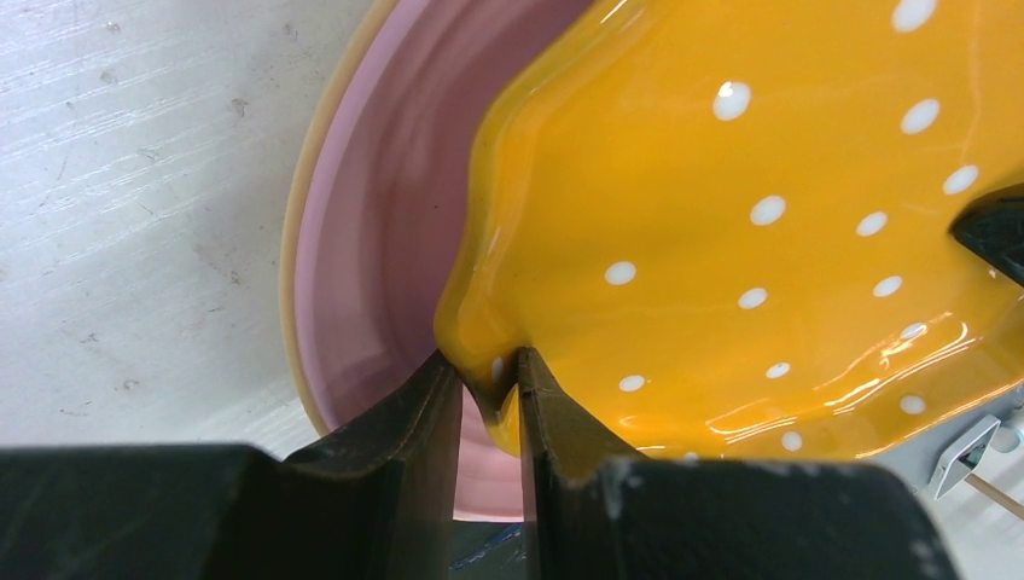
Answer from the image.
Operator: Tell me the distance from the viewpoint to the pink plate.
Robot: Approximately 123 mm.
